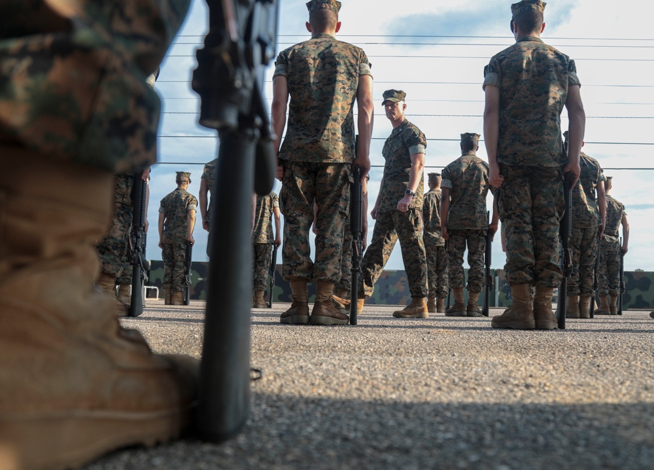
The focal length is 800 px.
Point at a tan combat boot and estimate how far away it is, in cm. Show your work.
Pixel: (517, 310)
Edge pixels: (509, 327), (529, 284)
Span in pixels = sqrt((529 - 509)^2 + (327 - 284)^2) = 47 px
Real span: about 26.5 cm
Distance = focal length * real span / span in pixels = 800 * 26.5 / 47 = 451.1 cm
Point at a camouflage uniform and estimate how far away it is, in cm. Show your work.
Pixel: (318, 152)
Edge pixels: (310, 279), (324, 34)
Span in pixels = sqrt((324 - 310)^2 + (279 - 34)^2) = 245 px
Real span: about 137.0 cm
Distance = focal length * real span / span in pixels = 800 * 137.0 / 245 = 447.3 cm
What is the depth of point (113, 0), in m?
2.126
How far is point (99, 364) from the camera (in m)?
2.145
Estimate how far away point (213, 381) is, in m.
2.183
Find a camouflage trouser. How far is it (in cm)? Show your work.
Pixel: (532, 223)
Edge pixels: (530, 167), (535, 285)
Span in pixels = sqrt((535 - 530)^2 + (285 - 167)^2) = 118 px
Real span: about 65.9 cm
Distance = focal length * real span / span in pixels = 800 * 65.9 / 118 = 446.8 cm
